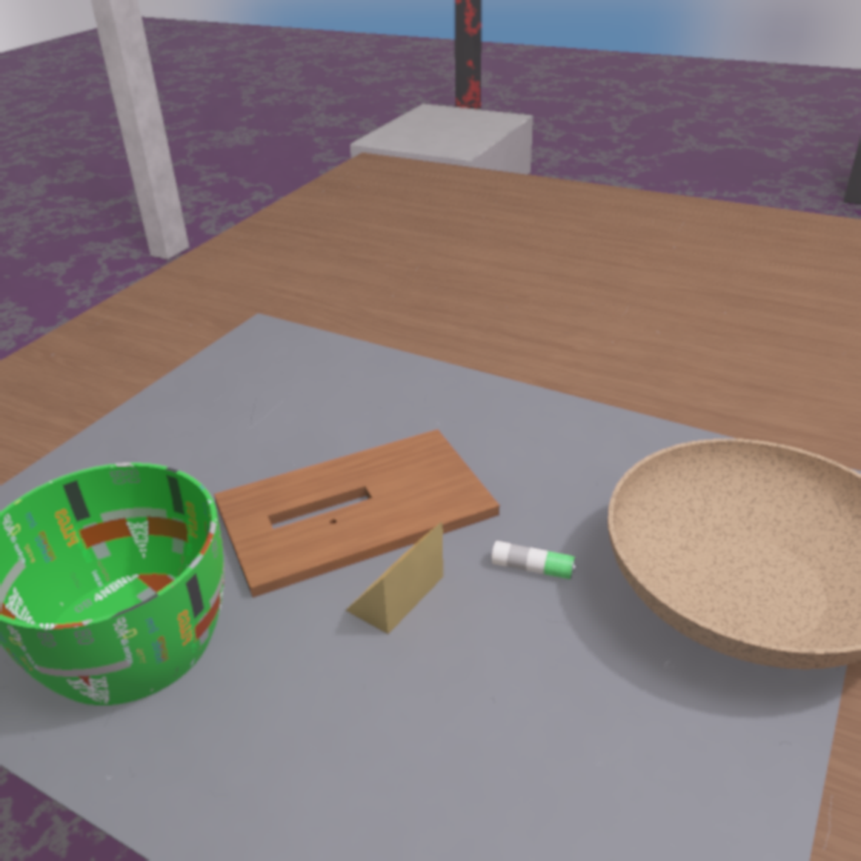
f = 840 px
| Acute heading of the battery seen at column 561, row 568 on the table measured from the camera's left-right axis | 18 degrees |
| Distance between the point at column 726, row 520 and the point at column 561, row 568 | 4.8 inches |
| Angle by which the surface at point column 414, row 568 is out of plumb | 0 degrees |
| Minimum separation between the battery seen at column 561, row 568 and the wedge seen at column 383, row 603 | 1.2 inches |
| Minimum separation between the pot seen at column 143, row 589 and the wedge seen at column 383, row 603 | 2.9 inches |
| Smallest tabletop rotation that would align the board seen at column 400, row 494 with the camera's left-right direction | 25 degrees |
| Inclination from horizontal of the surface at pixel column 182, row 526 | 80 degrees |
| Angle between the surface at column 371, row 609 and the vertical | 0 degrees |
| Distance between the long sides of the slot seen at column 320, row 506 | 0.6 inches |
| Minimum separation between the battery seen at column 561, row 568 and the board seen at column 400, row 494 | 1.2 inches |
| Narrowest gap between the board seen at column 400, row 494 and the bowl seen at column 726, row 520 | 3.2 inches |
